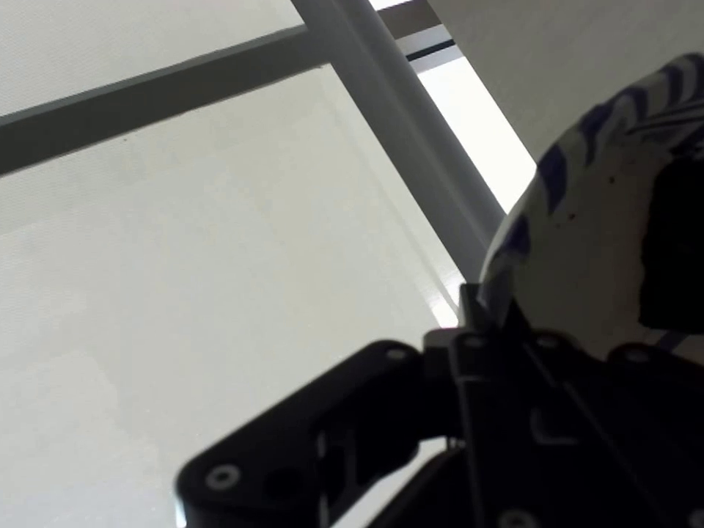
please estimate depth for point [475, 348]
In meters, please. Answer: 0.123 m
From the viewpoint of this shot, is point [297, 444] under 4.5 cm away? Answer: no
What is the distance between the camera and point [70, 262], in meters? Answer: 0.485 m
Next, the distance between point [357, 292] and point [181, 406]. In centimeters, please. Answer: 19.6 cm
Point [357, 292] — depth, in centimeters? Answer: 55.2 cm
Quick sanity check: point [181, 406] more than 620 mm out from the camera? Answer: no
